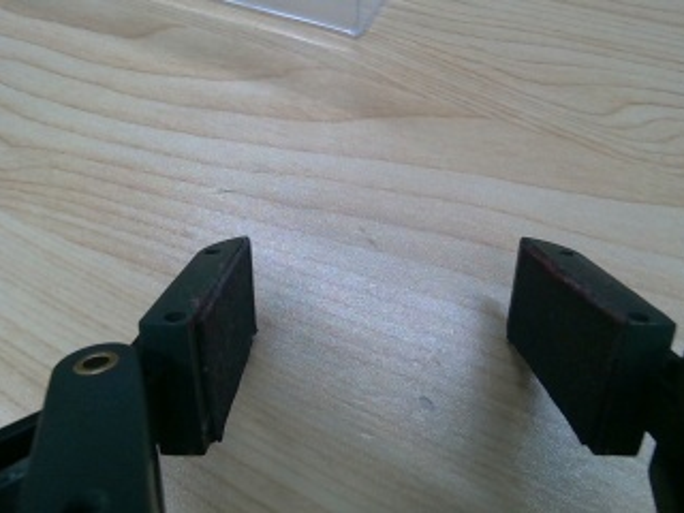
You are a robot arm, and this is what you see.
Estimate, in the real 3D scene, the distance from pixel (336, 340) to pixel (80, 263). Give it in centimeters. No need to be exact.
Around 7 cm.
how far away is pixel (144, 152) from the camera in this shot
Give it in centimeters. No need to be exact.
Around 13 cm.
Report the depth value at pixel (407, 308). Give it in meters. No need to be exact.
Around 0.11 m.
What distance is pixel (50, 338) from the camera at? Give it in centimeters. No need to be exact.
Around 11 cm.
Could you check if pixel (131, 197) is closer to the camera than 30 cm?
Yes.
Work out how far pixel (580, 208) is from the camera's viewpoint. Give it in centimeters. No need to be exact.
Around 13 cm.
